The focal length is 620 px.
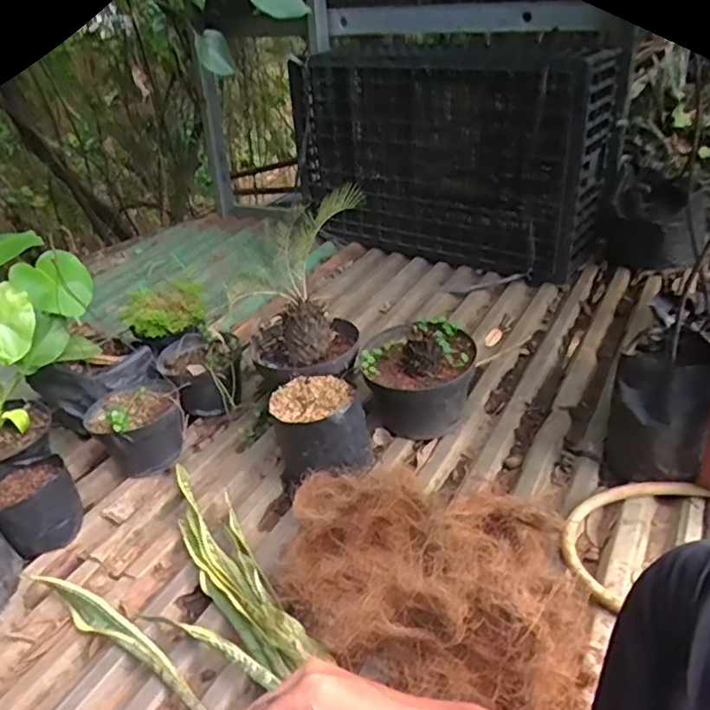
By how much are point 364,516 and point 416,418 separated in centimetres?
30.0

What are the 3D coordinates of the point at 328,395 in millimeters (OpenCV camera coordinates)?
(-45, 69, 1048)

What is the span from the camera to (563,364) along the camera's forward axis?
1338 mm

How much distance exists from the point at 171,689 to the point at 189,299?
2.565ft

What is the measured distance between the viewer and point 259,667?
0.769 m

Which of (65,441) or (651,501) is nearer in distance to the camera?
(651,501)

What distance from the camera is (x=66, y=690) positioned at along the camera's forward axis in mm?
814

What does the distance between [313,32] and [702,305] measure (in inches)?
52.06

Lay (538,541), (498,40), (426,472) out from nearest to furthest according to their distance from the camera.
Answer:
(538,541) < (426,472) < (498,40)

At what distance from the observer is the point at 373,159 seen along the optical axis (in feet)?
5.876

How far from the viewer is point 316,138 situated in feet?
6.106

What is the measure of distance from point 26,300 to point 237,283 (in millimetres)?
361

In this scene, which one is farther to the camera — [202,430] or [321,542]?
[202,430]

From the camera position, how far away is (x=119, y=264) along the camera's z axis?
2010mm

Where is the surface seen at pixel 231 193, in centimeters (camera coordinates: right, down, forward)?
(-44.0, -57.6, 219.3)

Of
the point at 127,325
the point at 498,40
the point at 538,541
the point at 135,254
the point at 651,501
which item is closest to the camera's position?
the point at 538,541

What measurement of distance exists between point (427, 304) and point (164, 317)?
2.217ft

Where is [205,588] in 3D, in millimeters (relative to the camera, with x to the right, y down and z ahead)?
(-217, 340, 895)

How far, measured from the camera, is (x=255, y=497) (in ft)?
3.476

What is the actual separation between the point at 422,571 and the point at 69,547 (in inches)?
24.03

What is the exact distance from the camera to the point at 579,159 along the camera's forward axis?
1.374 meters

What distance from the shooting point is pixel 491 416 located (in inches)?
48.05

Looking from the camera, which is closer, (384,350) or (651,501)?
(651,501)
